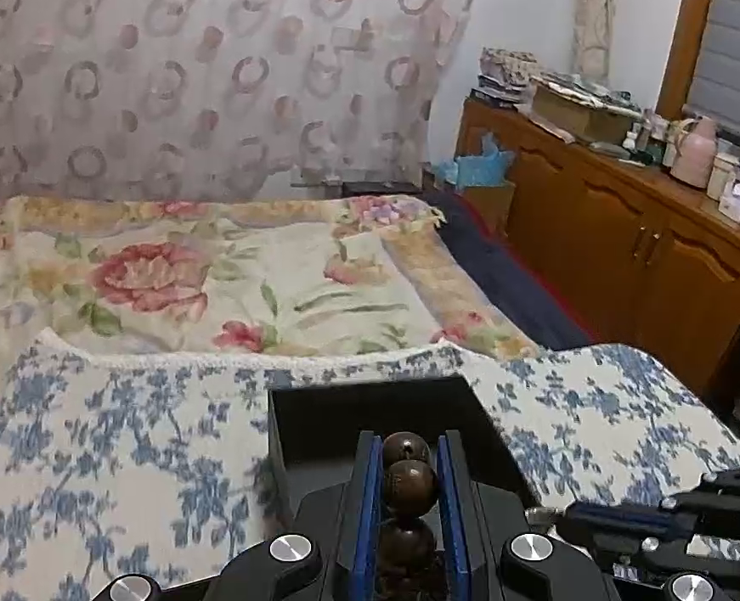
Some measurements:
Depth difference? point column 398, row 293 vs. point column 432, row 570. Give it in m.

0.993 m.

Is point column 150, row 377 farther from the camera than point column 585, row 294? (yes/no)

No.

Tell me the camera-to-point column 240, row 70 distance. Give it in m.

1.830 m.

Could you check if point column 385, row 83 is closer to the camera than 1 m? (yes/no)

No.

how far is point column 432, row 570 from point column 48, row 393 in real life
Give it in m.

0.666 m.

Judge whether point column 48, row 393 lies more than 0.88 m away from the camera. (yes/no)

No.

